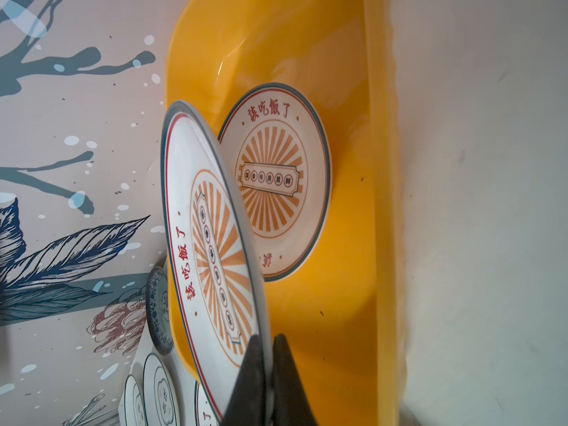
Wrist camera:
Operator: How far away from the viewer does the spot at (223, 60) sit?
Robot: about 11.5 inches
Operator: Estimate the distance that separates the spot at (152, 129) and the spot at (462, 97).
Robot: about 13.6 inches
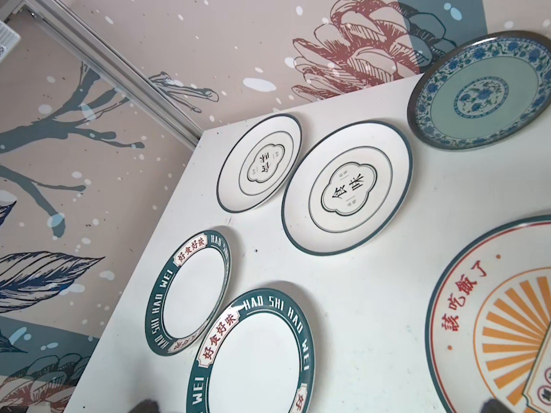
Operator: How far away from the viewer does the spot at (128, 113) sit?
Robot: about 29.2 inches
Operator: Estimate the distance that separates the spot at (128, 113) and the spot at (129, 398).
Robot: about 20.5 inches
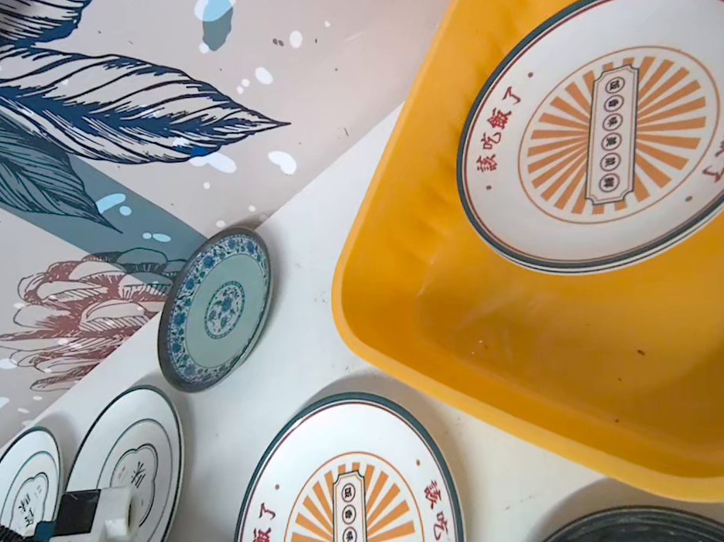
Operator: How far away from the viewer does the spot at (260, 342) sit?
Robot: about 17.8 inches
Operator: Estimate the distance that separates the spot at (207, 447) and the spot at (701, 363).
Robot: about 14.6 inches
